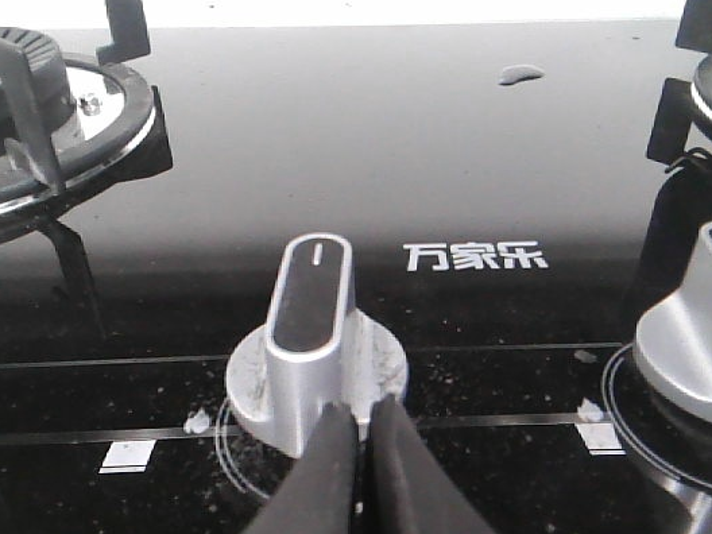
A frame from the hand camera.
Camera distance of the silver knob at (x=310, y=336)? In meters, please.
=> Somewhere near 0.131 meters.
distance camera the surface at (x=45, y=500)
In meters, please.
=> Roughly 0.151 meters.
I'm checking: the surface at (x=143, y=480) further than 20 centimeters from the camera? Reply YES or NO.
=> NO
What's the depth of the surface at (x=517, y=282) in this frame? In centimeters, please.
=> It's 21.2 centimeters away.
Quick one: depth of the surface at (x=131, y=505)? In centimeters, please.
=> About 14.9 centimeters from the camera.
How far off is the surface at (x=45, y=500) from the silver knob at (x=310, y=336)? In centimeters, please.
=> Around 7.4 centimeters, point to point.
